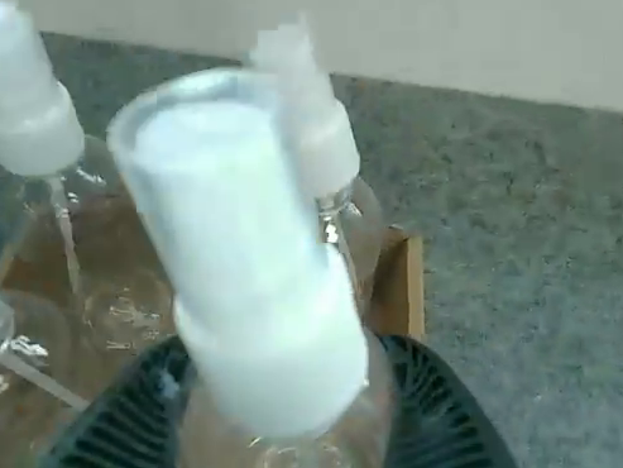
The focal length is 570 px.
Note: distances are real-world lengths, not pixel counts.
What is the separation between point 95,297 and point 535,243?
0.656 ft

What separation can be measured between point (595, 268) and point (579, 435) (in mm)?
80

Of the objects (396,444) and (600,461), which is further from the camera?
(600,461)

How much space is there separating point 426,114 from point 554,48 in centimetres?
7.6

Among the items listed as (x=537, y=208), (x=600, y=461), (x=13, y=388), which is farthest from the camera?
(x=537, y=208)

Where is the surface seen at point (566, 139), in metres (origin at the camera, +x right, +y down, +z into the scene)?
(0.138, -0.051, 0.309)

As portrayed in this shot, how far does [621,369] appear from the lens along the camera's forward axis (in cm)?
23.5

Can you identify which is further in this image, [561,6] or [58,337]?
[561,6]

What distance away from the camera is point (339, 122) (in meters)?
0.137

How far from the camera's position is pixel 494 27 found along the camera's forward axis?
0.304 metres

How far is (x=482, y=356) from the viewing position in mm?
236

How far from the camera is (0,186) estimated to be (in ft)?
0.912

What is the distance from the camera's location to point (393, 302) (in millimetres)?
227

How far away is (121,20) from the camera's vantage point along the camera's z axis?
1.099ft

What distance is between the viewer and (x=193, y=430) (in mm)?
96

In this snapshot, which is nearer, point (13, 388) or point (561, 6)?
point (13, 388)

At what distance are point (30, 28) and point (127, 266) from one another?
0.409 feet

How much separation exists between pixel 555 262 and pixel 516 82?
11.8cm

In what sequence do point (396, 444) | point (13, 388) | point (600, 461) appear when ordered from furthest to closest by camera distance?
point (600, 461) → point (13, 388) → point (396, 444)

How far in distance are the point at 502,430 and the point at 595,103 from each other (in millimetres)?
209

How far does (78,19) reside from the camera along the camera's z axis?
0.338m

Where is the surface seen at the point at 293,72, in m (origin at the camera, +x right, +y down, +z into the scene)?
(-0.004, -0.036, 0.128)

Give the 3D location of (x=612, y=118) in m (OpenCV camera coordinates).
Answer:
(0.168, -0.065, 0.320)
